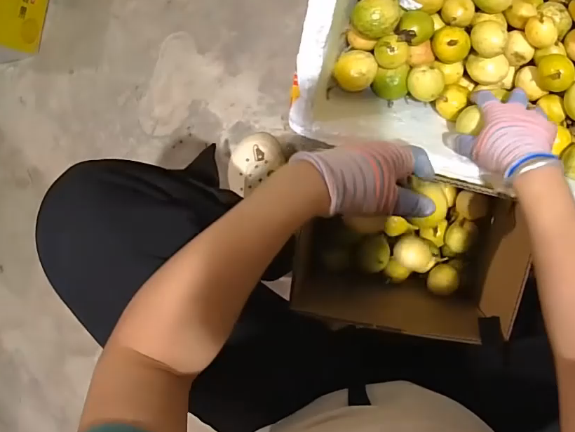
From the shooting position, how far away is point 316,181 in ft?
1.077

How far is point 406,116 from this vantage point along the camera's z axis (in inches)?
20.74

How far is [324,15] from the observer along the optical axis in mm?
404

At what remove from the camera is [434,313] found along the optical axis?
0.525 meters

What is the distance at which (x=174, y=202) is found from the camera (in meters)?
0.397

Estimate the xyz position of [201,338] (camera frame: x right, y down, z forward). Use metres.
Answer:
(-0.072, 0.094, 0.329)

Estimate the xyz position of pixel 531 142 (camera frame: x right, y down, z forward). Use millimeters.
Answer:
(241, -75, 375)

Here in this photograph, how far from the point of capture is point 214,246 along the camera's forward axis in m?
0.328

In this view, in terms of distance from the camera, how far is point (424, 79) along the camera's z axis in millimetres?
488

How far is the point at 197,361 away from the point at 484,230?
0.479 m

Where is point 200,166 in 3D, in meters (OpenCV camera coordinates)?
(-0.121, -0.064, 0.574)

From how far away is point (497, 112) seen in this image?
426 millimetres

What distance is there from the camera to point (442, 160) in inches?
18.52
